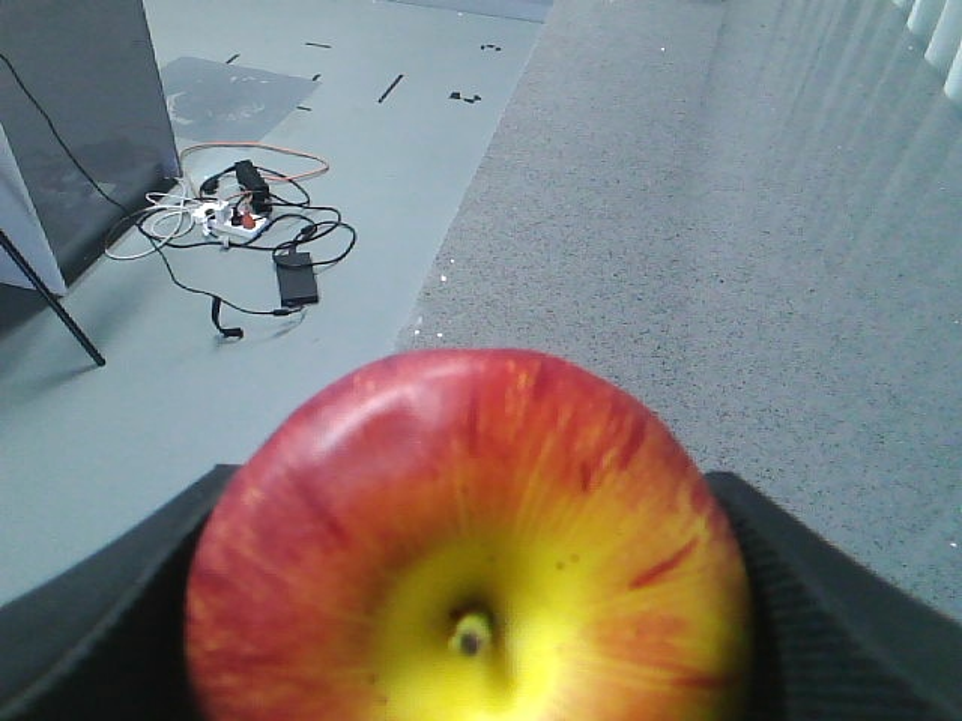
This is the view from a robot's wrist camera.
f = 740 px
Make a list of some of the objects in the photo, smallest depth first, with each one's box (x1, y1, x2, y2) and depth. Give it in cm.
black power adapter: [275, 252, 319, 308], 208.1 cm
white power strip: [192, 201, 268, 240], 225.4 cm
black power adapter: [233, 159, 272, 215], 235.7 cm

